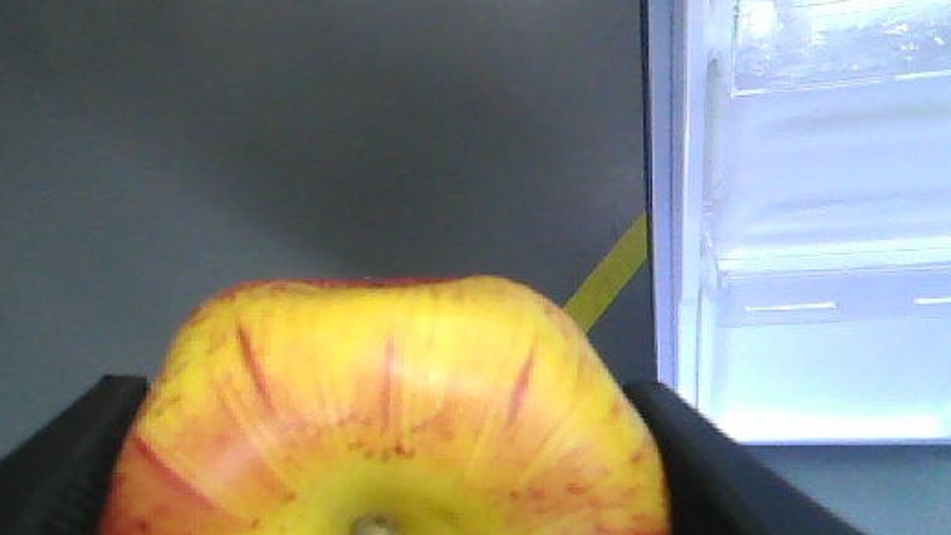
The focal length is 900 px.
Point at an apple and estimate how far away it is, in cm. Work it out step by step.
Pixel: (393, 484)
Endpoints: (112, 481), (664, 481)
Size in pixels = 664 − 112 = 552 px
Real size ≈ 5.7 cm
Depth = focal length × real size ÷ size in pixels = 900 × 5.7 ÷ 552 = 9.3 cm
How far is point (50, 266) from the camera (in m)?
1.744
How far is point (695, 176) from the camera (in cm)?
76.6
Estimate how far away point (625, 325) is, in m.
1.356
